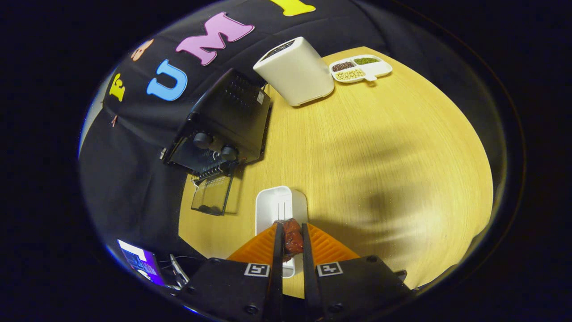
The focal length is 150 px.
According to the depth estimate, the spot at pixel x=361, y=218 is 17 centimetres from the camera.
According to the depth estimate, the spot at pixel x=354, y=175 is 20 centimetres from the camera.
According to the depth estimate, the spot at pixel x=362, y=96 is 23 centimetres from the camera.
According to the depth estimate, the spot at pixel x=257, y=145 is 31 centimetres from the camera.
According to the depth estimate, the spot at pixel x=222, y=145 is 27 centimetres from the camera.
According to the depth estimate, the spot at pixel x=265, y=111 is 37 centimetres from the camera.
